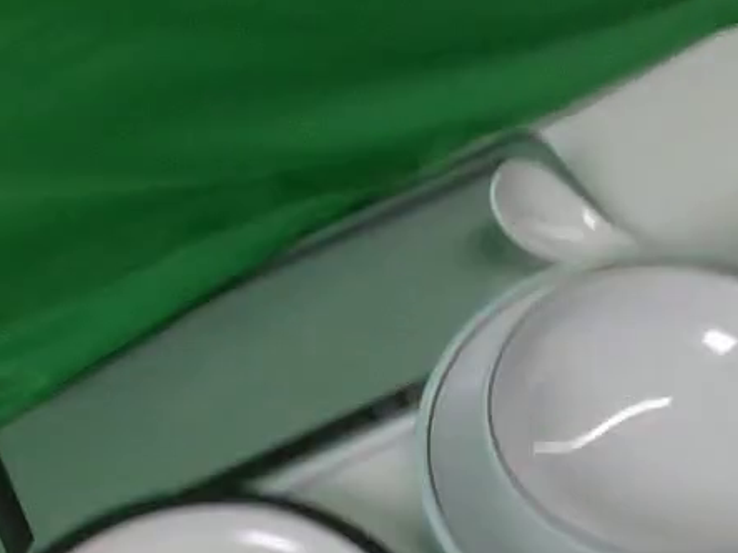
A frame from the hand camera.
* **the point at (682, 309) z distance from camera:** 60.4 centimetres
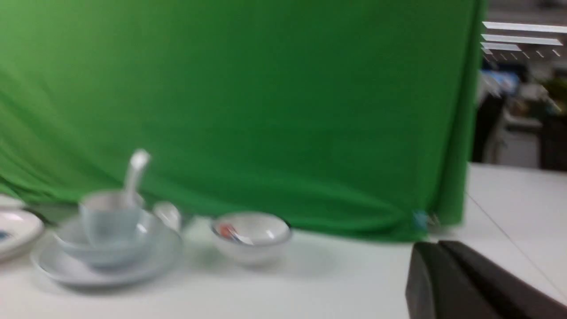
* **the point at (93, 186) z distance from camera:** 71.7 centimetres
